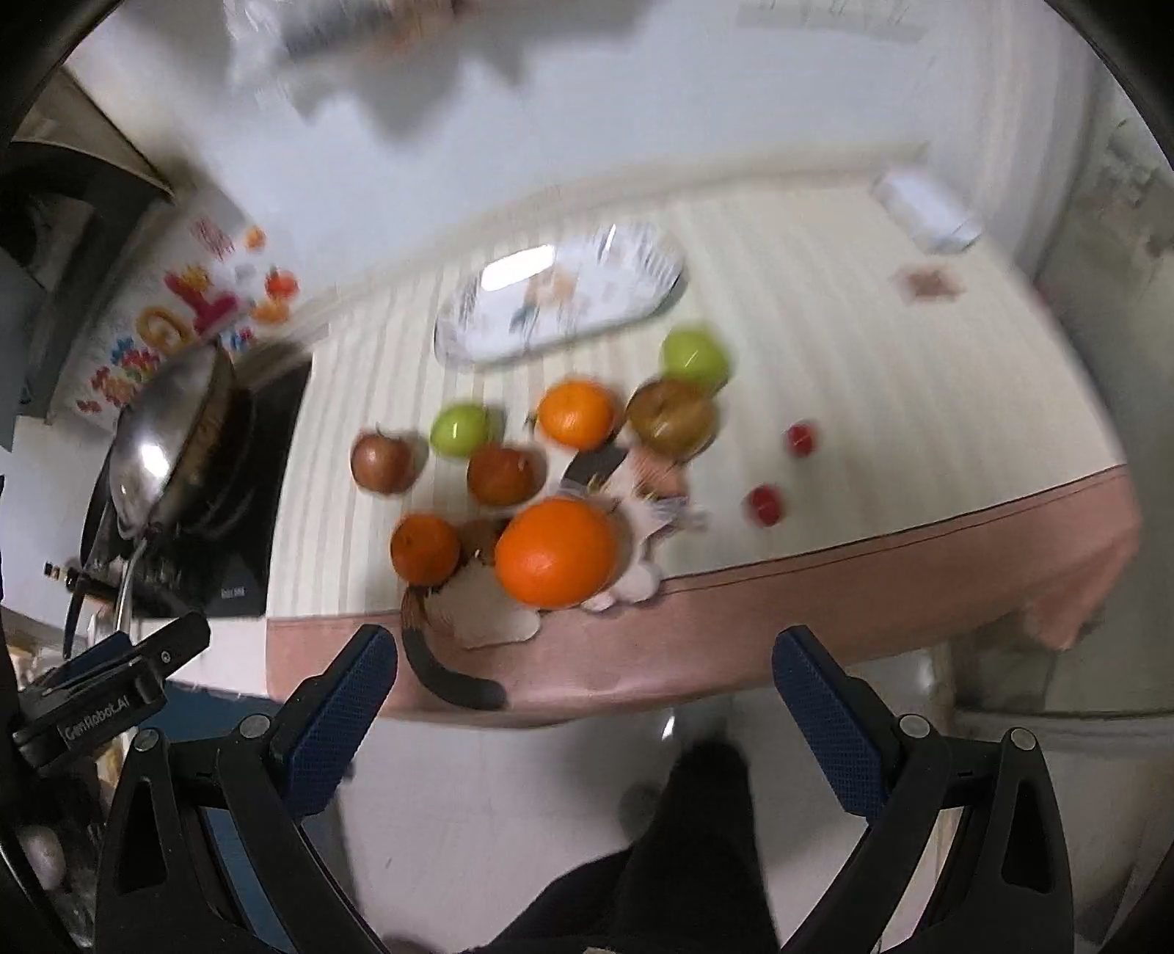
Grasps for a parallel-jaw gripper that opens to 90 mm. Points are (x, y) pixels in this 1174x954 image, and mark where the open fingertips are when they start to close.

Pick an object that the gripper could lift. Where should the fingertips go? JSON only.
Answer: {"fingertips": [[360, 502], [407, 431]]}

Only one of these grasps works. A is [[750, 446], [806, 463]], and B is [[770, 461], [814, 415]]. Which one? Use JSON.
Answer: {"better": "B", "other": "slips"}

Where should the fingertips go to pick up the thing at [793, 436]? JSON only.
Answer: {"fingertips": [[772, 434], [828, 448]]}

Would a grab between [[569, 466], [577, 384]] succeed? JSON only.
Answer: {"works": true}

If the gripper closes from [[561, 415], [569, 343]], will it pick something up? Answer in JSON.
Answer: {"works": false, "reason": "finger_hits_object"}

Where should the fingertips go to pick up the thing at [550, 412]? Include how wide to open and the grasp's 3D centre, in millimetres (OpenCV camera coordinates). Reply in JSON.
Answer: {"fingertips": [[537, 445], [621, 398]], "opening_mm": 82, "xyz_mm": [-3, -65, 379]}

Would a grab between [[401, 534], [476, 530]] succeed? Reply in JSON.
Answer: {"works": true}

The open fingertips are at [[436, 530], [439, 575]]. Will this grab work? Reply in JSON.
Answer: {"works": false, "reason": "too_narrow"}

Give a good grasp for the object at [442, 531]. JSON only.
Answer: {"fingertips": [[413, 597], [453, 513]]}

